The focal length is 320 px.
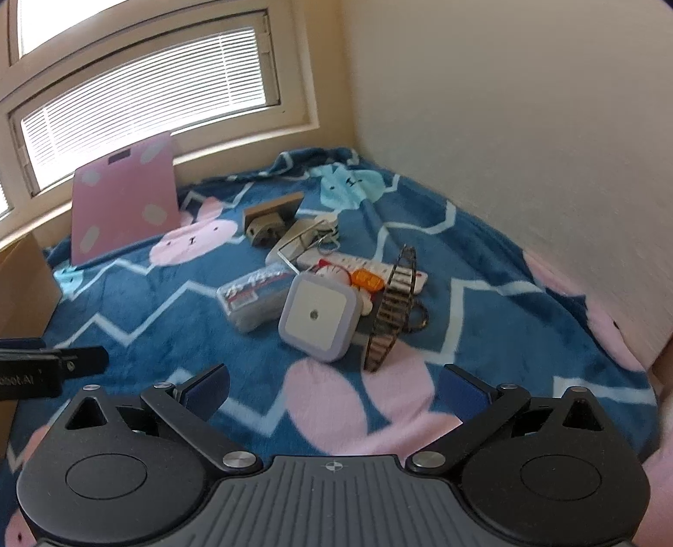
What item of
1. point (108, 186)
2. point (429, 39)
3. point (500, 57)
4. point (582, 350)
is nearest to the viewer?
point (582, 350)

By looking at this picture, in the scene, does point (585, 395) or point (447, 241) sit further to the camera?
point (447, 241)

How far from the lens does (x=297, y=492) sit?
47mm

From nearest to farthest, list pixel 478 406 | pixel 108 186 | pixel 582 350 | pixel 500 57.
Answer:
1. pixel 478 406
2. pixel 582 350
3. pixel 500 57
4. pixel 108 186

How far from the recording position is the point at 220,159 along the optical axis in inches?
24.45

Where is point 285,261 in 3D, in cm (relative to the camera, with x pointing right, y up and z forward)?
(-6.0, 1.4, 37.9)

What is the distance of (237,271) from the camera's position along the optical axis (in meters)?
0.399

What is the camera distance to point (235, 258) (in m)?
0.427

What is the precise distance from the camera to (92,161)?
55.1cm

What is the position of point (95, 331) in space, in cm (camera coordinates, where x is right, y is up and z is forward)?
(-31.3, -7.1, 32.9)

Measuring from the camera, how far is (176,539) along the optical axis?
0.104ft

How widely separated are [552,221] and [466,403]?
263mm

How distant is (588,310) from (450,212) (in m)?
0.222

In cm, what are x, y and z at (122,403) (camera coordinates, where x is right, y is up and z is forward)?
(-6.0, -3.6, 7.1)

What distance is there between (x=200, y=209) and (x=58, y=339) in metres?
0.364

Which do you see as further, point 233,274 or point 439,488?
point 233,274

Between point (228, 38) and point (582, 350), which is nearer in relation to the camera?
point (582, 350)

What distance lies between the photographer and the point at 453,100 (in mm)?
355

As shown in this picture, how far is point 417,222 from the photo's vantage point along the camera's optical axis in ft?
1.466

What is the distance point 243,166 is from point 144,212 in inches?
9.00

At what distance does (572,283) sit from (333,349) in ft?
0.810

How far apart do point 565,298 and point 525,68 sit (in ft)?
0.770

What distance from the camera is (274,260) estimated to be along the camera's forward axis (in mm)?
391
